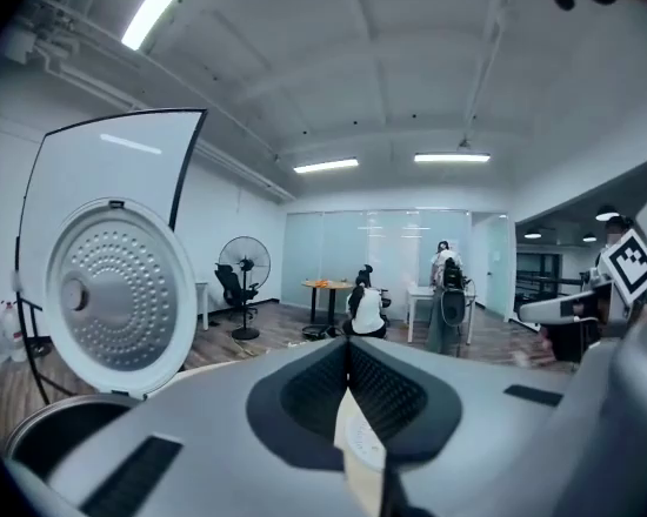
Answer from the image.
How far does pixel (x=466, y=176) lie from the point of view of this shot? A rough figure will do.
2.9m
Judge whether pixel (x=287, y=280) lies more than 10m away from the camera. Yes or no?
no
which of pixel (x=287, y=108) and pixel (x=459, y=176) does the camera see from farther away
pixel (x=459, y=176)
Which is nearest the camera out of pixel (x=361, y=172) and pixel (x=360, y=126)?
pixel (x=360, y=126)
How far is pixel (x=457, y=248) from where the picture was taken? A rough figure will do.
3.0m
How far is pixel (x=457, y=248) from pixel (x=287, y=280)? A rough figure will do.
4.0m
